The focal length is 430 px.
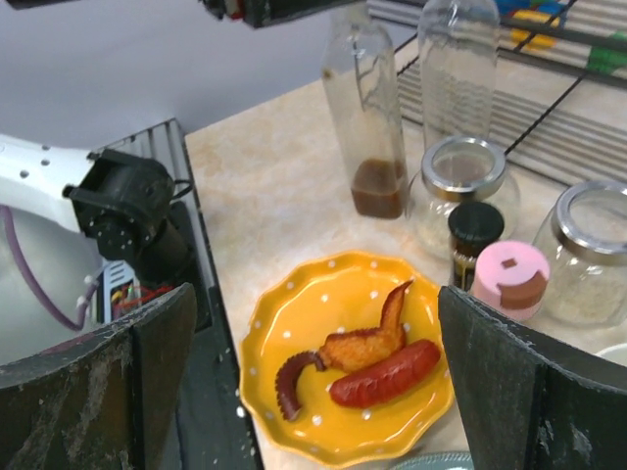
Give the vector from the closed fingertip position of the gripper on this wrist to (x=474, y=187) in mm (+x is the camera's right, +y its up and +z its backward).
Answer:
(128, 59, -185)

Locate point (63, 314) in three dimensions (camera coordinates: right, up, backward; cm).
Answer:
(-28.7, -9.2, -49.2)

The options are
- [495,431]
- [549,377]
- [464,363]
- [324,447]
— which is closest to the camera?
[549,377]

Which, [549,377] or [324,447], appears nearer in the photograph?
[549,377]

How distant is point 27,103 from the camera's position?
0.614m

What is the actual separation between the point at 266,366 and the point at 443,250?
0.194 meters

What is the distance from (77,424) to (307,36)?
70.2 centimetres

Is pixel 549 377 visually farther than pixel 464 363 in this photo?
No

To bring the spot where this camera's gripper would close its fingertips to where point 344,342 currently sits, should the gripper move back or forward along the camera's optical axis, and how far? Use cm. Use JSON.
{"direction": "forward", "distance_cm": 20.7}

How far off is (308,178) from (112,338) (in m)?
0.457

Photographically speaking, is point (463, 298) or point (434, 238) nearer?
point (463, 298)

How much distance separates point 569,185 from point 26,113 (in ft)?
2.363

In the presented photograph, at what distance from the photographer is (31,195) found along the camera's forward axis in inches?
15.07

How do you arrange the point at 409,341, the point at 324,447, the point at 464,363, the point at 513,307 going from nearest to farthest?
the point at 464,363
the point at 513,307
the point at 324,447
the point at 409,341

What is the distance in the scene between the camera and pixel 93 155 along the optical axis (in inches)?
15.78

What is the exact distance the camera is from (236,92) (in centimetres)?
70.8

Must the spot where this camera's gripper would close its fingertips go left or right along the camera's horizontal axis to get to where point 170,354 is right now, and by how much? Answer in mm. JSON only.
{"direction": "left", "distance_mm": 43}

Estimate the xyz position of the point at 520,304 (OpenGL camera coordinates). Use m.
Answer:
(0.136, -0.045, -0.272)

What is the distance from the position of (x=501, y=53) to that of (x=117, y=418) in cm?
67.2

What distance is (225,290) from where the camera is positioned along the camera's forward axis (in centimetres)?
46.5

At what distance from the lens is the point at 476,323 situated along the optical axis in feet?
0.368

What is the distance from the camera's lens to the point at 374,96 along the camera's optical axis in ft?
1.161

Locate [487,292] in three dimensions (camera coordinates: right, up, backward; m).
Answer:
(0.117, -0.038, -0.279)

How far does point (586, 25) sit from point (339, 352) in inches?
23.77

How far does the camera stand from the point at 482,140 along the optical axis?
36.5 cm

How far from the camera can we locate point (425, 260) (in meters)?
0.424

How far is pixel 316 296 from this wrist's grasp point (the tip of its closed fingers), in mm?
274
